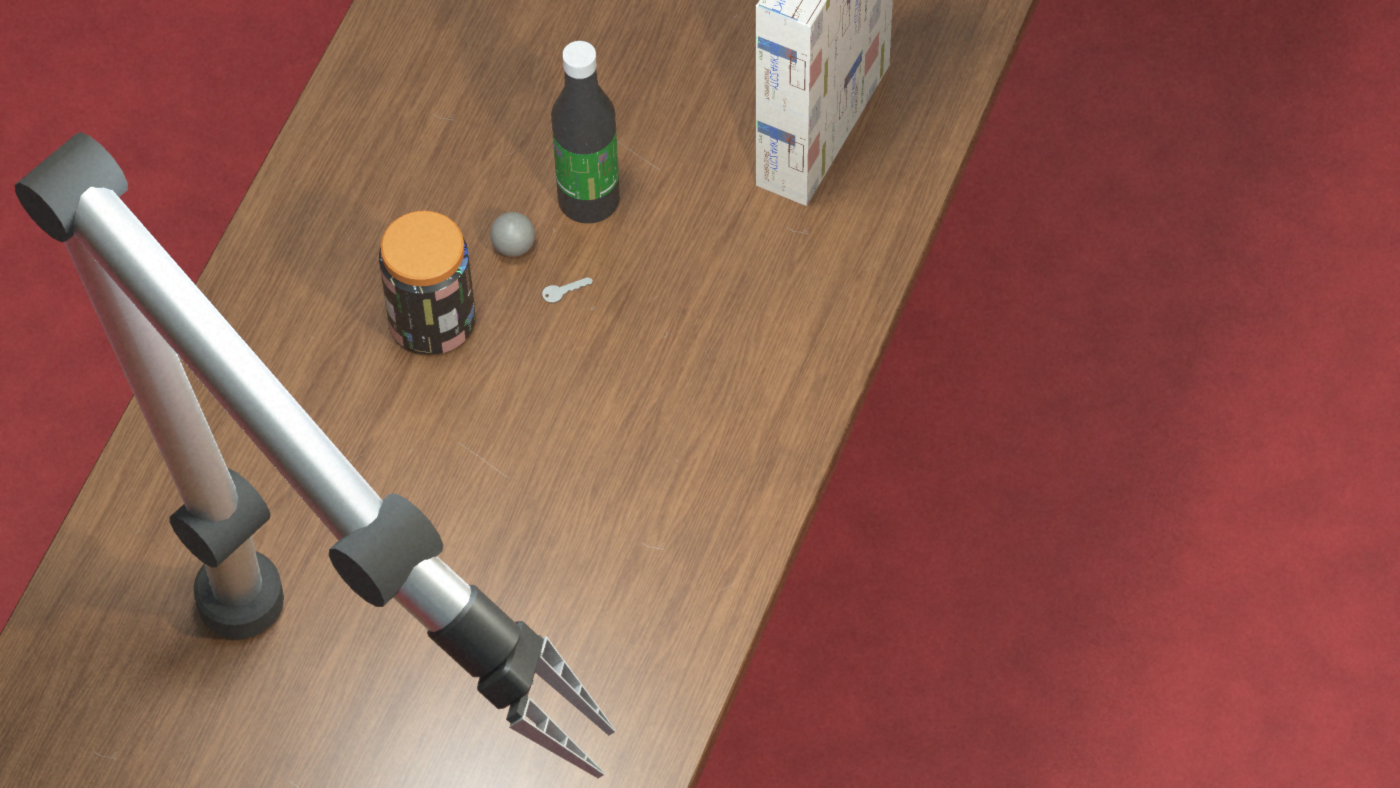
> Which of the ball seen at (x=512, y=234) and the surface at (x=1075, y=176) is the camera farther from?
surface at (x=1075, y=176)
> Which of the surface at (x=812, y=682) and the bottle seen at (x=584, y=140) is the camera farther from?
surface at (x=812, y=682)
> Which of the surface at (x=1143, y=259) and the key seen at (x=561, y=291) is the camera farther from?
surface at (x=1143, y=259)
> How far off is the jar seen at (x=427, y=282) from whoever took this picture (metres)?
3.39
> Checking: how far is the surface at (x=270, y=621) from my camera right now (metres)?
3.34
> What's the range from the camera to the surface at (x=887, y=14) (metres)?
3.58
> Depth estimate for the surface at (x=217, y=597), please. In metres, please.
3.32
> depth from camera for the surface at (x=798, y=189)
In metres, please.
3.56
